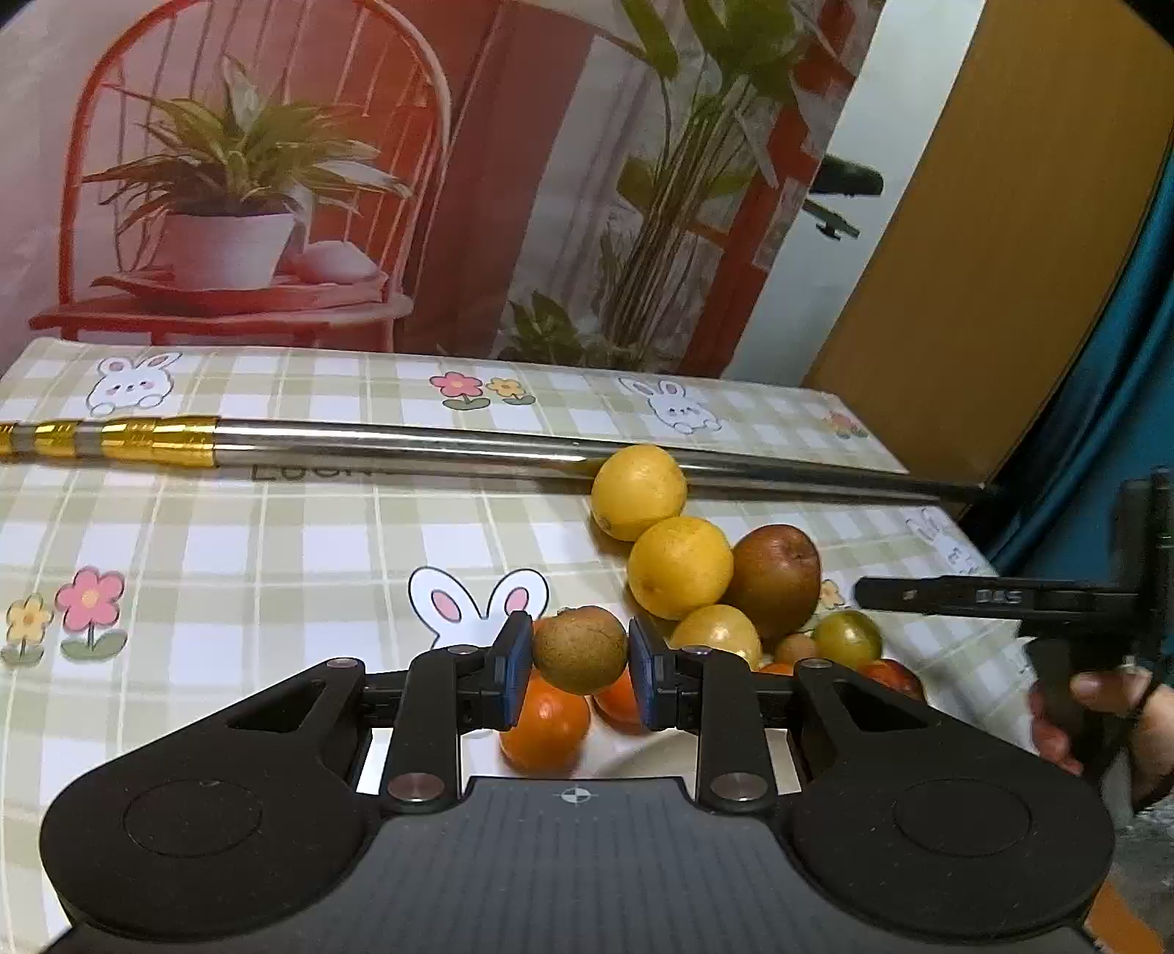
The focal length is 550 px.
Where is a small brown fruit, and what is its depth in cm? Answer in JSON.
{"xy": [579, 650], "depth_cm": 13.0}
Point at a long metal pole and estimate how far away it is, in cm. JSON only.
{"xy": [439, 448], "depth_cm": 30.2}
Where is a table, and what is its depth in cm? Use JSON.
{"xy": [220, 543], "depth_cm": 22.9}
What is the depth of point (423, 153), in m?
0.443
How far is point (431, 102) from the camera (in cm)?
40.7
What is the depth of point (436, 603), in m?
0.252
